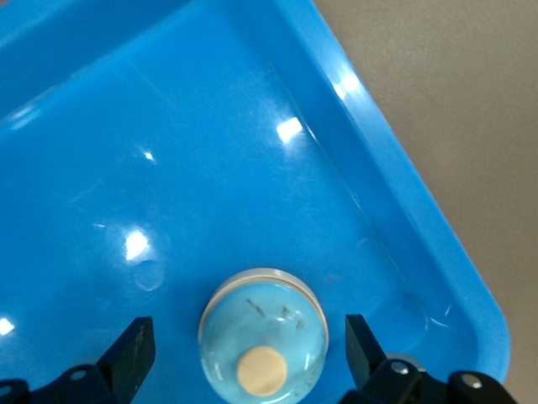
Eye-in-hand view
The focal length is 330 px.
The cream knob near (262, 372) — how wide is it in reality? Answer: 2.1 cm
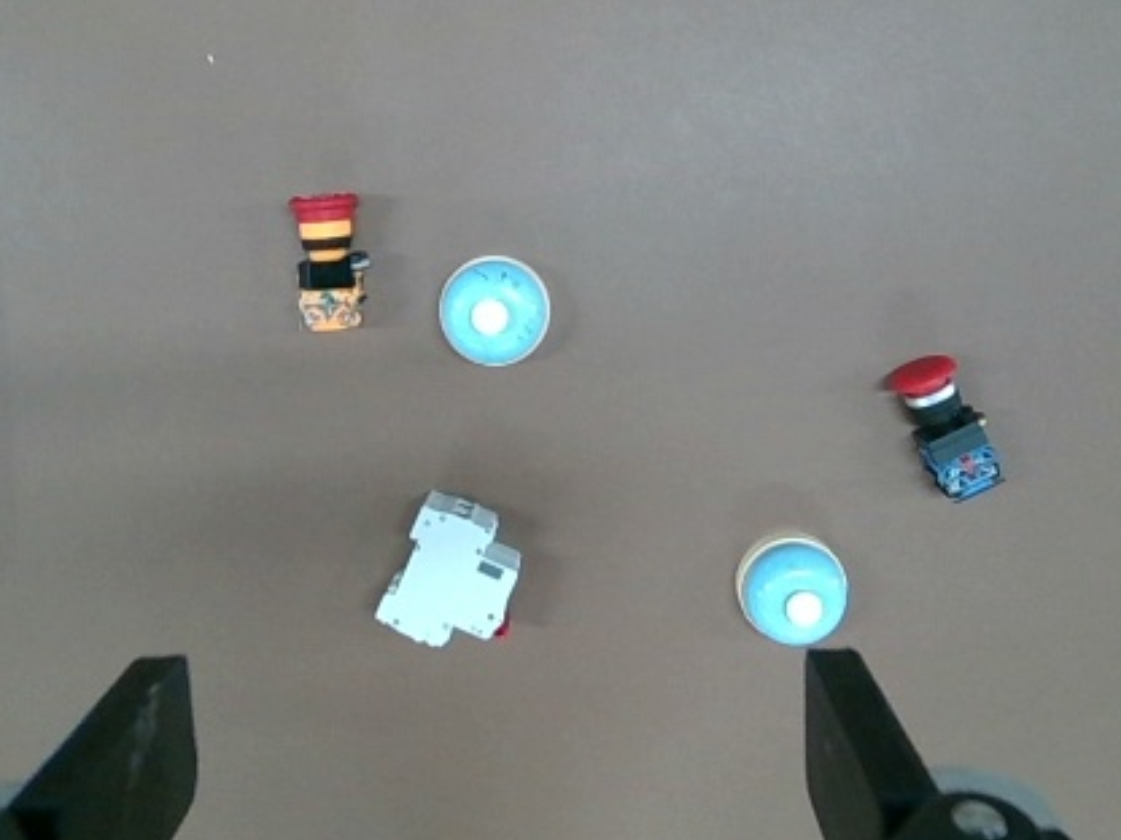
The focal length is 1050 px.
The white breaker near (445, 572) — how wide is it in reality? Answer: 6.3 cm
